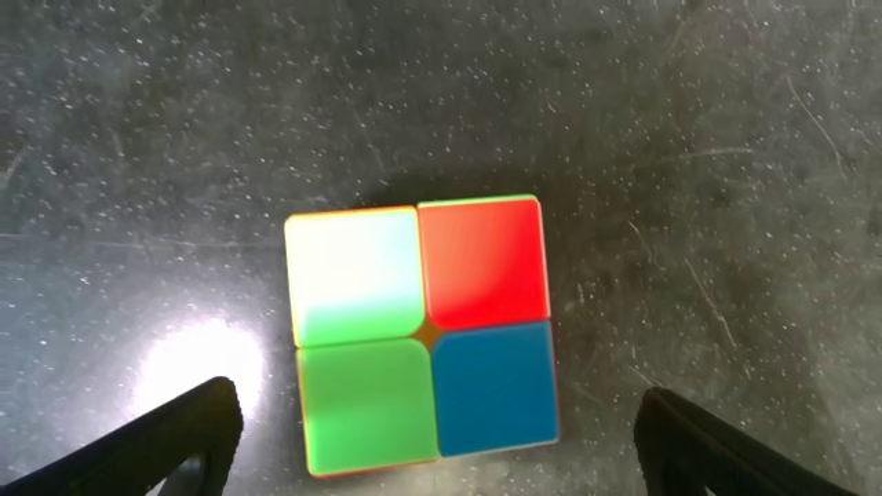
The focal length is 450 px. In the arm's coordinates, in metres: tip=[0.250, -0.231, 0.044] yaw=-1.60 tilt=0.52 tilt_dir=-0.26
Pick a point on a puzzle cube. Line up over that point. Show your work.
Puzzle cube: at (421, 335)
Where the gripper would land: (440, 390)
Offset right in the picture ≈ -0.005 m
Offset up in the picture ≈ 0.015 m
Picture right, in the arm's axes = (cos(yaw), sin(yaw)) = (cos(-1.60), sin(-1.60)) = (-0.029, -1.000)
Picture up, in the arm's axes = (-sin(yaw), cos(yaw)) = (1.000, -0.029)
Move = offset right · picture right + offset up · picture up = -0.005 · (-0.029, -1.000) + 0.015 · (1.000, -0.029) = (0.015, 0.005) m
Target = tip + move = (0.250, -0.231) + (0.015, 0.005) = (0.265, -0.226) m
Length of the move = √(0.015² + 0.005²) = 0.016 m
Lined up already (within 0.02 m)? 0.016 < 0.02, so yes
